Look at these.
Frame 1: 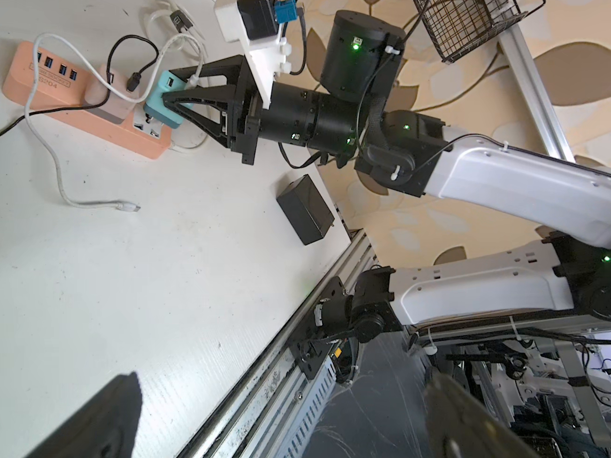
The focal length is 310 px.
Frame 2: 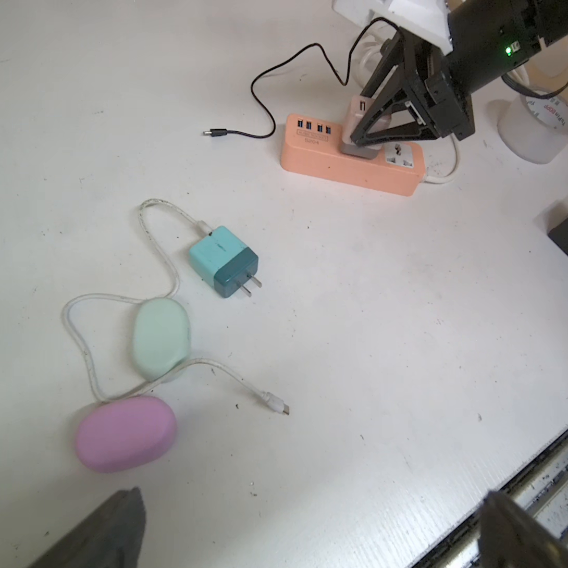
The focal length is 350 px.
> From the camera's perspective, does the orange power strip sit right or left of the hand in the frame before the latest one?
left
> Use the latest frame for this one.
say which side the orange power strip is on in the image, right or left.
right
